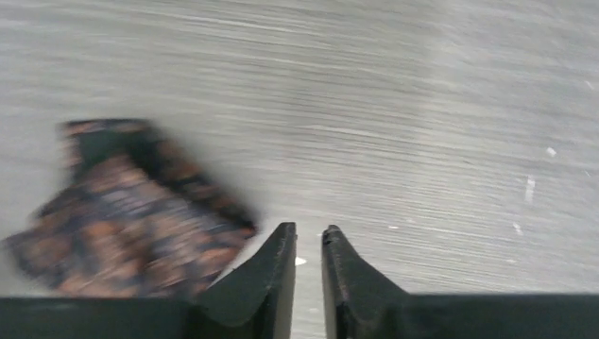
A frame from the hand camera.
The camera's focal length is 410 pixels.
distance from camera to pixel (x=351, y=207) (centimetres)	25.2
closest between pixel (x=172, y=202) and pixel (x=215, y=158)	pixel (x=172, y=202)
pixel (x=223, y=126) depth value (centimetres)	24.7
